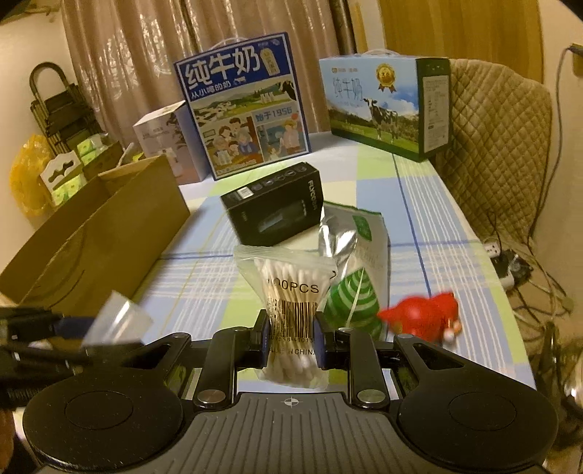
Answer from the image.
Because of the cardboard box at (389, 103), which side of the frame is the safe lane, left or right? left
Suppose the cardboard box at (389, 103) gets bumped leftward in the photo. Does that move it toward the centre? yes
